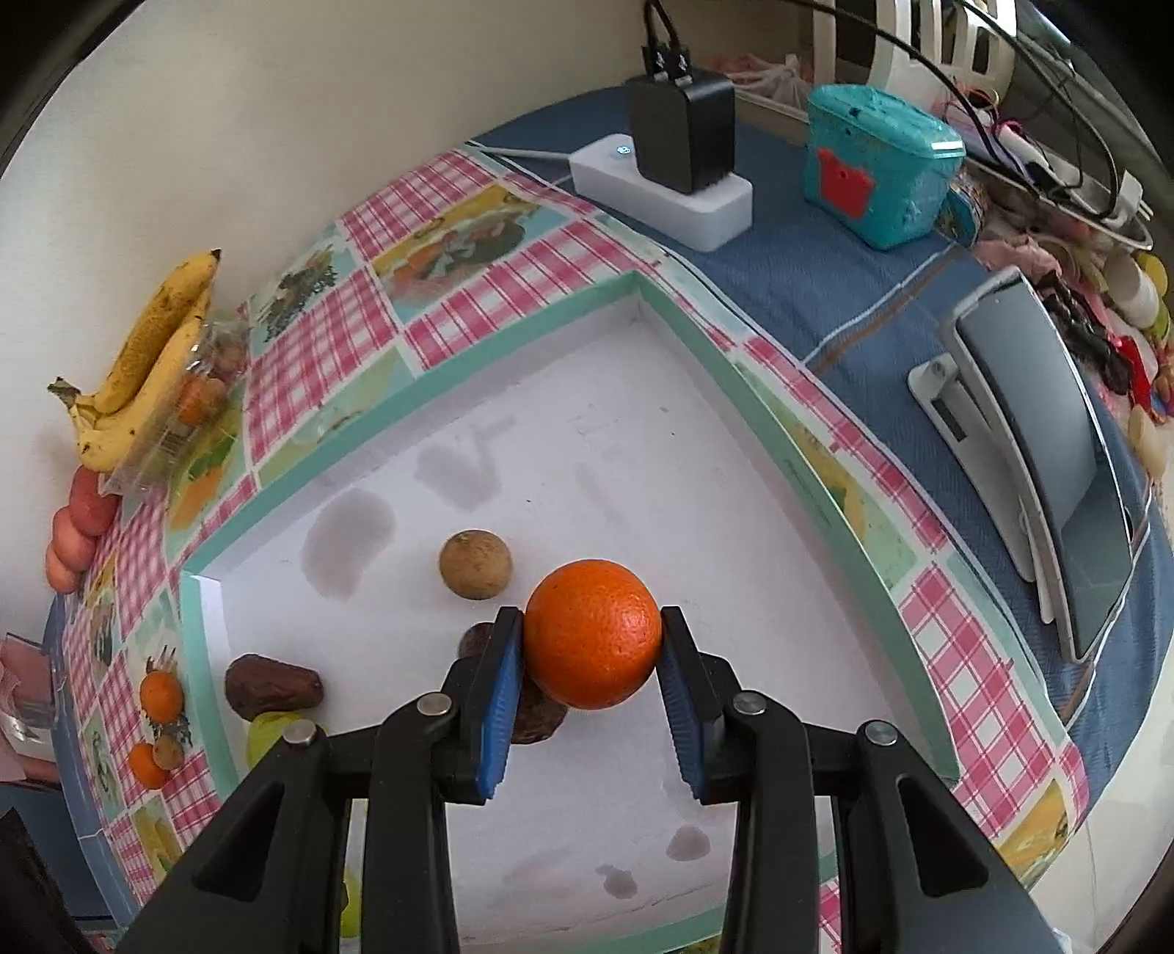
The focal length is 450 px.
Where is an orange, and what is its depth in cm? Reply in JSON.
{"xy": [593, 643], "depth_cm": 9.0}
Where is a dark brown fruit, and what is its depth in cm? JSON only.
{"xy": [539, 720], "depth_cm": 12.5}
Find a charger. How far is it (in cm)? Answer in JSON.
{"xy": [678, 132], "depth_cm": 15.2}
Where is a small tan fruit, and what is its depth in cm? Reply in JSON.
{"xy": [475, 563], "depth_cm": 14.7}
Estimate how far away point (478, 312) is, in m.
0.210
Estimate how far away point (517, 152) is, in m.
0.274
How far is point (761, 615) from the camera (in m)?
0.143
